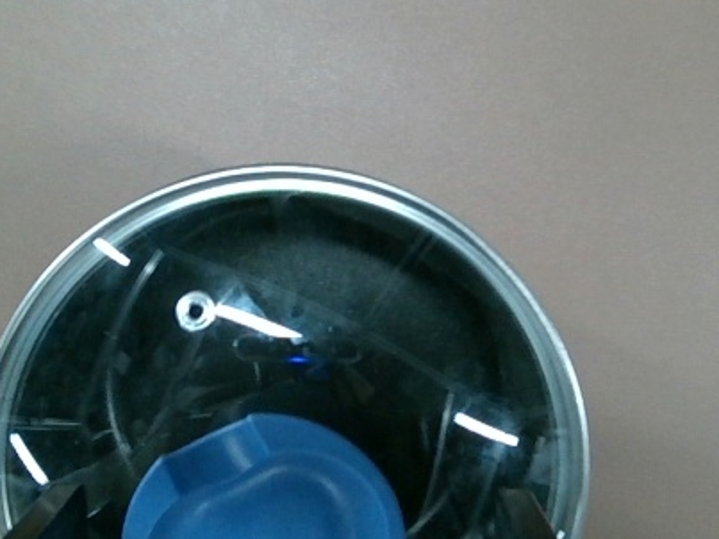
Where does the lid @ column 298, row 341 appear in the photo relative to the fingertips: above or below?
above
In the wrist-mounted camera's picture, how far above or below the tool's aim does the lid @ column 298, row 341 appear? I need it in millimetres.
up 31
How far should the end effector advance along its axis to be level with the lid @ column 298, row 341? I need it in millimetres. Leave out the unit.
32
